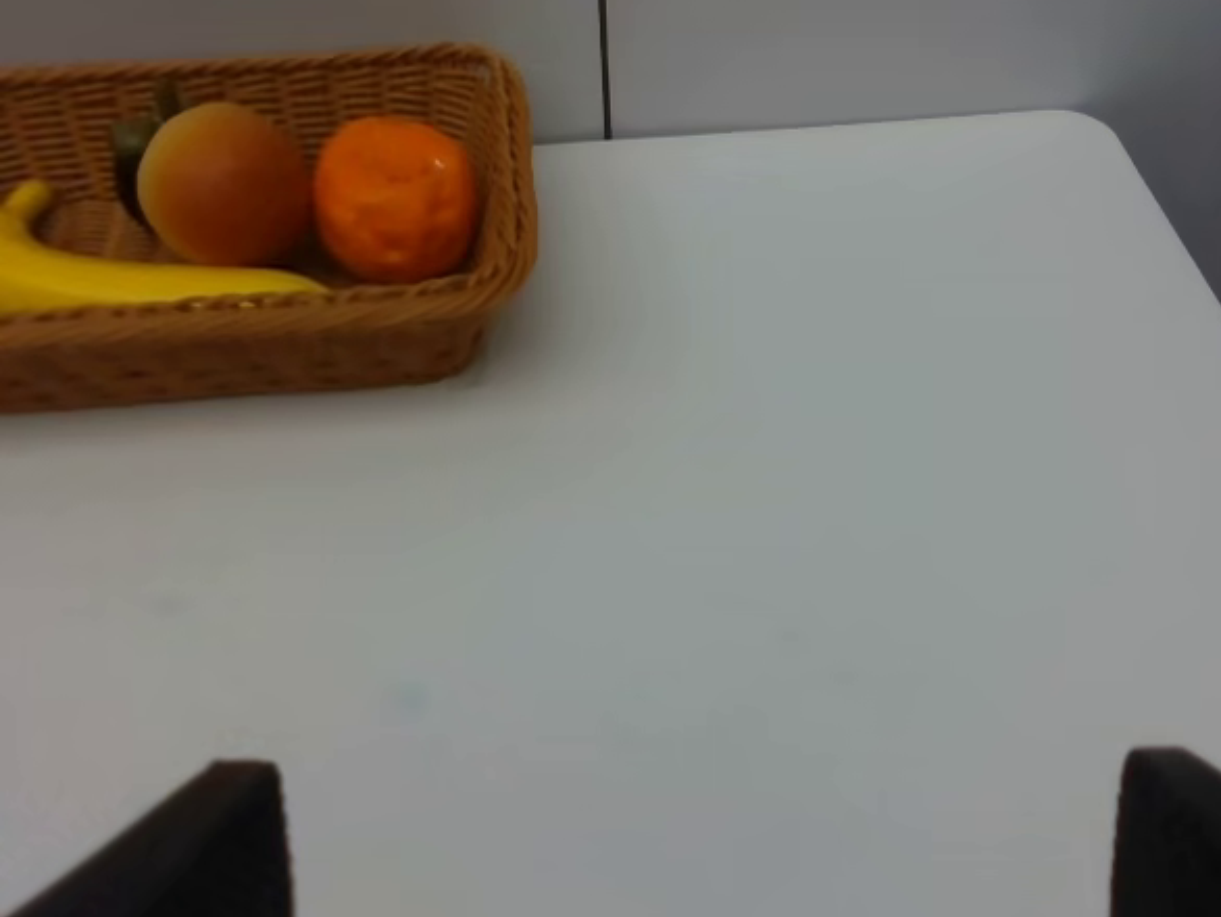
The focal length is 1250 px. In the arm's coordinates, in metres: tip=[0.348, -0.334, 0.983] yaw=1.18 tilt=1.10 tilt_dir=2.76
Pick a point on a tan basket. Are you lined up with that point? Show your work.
Tan basket: pixel (251, 349)
Spot straight below the gripper: below the image
Error right in the image ~ -0.160 m
Error up in the image ~ 0.296 m
Image right, in the arm's axes = (cos(yaw), sin(yaw)) = (cos(1.18), sin(1.18)) = (0.381, 0.925)
Image up, in the arm's axes = (-sin(yaw), cos(yaw)) = (-0.925, 0.381)
Move = error right * image right + error up * image up = -0.160 * (0.381, 0.925) + 0.296 * (-0.925, 0.381) = (-0.335, -0.035) m
Target = tip + move = (0.348, -0.334) + (-0.335, -0.035) = (0.013, -0.369) m
Distance to move = sqrt((-0.335)**2 + (-0.035)**2) = 0.337 m
Lined up (within 0.02 m)? 0.337 >= 0.02, so no
